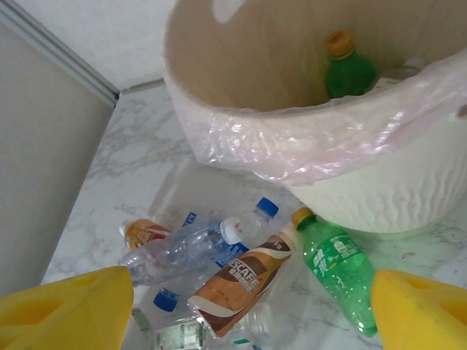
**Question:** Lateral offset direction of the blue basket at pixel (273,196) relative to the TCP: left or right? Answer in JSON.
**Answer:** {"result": null}

